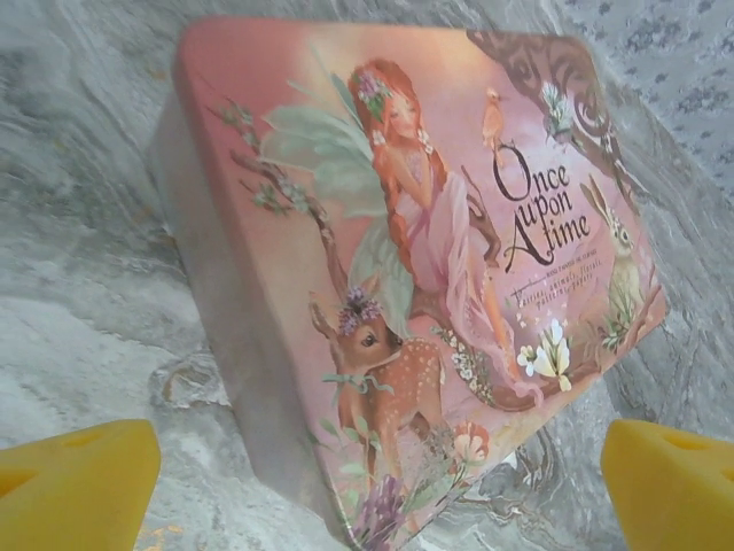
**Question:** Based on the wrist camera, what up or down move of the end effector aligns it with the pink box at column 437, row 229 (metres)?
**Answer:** 0.011 m up

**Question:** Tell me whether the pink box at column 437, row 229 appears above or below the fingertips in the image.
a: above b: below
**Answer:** a

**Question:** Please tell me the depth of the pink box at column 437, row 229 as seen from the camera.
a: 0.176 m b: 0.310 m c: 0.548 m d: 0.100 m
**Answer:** a

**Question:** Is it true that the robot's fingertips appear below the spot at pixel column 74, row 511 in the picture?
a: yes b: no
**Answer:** b

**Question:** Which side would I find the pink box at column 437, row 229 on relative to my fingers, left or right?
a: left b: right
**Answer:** b

